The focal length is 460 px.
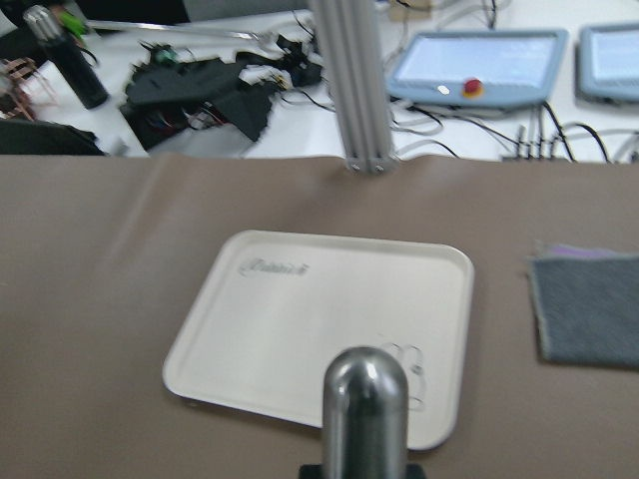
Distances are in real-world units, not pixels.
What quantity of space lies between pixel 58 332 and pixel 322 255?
1.163 ft

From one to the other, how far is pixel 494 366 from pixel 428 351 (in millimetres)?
62

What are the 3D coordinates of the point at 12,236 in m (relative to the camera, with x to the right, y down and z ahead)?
(-0.497, -0.003, 0.742)

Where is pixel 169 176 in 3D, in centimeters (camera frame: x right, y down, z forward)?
(-24.4, -10.0, 74.5)

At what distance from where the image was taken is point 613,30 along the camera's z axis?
0.846 m

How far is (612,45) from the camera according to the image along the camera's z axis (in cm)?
81.9

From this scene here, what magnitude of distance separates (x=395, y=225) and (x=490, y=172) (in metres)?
0.142

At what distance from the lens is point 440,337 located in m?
0.465

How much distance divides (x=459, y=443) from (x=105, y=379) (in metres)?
0.391

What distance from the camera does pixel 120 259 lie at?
2.125 ft

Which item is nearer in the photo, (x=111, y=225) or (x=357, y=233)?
(x=357, y=233)

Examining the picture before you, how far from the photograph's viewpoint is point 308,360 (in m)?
0.484

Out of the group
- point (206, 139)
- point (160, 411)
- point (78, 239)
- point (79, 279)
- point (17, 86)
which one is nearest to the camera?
point (160, 411)

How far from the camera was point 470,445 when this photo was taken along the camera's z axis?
399 mm

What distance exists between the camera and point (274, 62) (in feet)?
3.381

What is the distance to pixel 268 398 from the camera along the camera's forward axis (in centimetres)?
46.8

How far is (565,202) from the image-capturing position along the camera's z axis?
20.96 inches

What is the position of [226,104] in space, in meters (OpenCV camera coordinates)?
(-0.172, -0.244, 0.841)

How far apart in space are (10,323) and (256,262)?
349 millimetres

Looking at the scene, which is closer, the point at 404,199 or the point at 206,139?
the point at 404,199

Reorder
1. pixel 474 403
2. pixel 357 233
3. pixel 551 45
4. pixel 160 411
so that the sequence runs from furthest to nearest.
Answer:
pixel 551 45, pixel 357 233, pixel 160 411, pixel 474 403

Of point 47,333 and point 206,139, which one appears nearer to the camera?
point 47,333

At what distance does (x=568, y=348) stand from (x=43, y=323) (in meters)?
0.621
